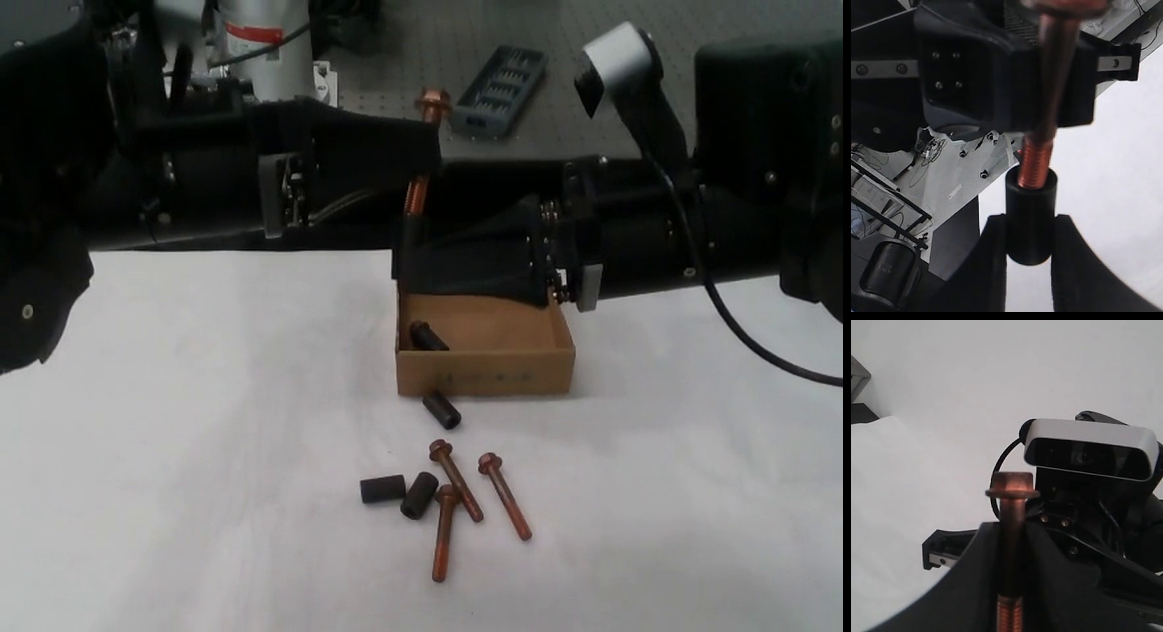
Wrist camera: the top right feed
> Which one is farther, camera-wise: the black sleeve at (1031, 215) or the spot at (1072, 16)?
the black sleeve at (1031, 215)
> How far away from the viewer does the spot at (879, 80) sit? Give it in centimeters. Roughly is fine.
13 centimeters
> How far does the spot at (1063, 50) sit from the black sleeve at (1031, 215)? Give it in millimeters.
53 millimeters
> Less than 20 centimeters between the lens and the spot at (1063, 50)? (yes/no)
yes
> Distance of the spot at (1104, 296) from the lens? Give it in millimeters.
69 millimeters
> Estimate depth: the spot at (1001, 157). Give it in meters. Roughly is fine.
2.37 meters
